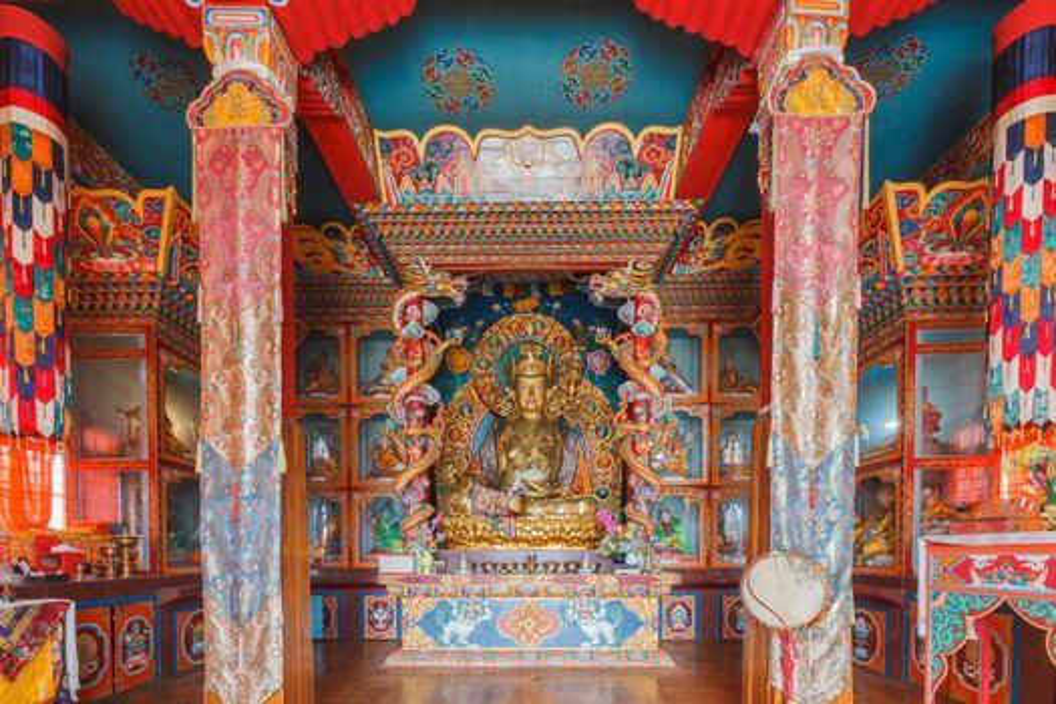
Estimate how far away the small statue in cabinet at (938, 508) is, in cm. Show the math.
Endpoints: (930, 484), (930, 530)
Physical span ≈ 31.1 cm
Apparent span = 530 − 484 = 46 px
Focal length ≈ 760 px
Distance = focal length × physical span / apparent span = 760 × 31.1 / 46 = 513.8 cm
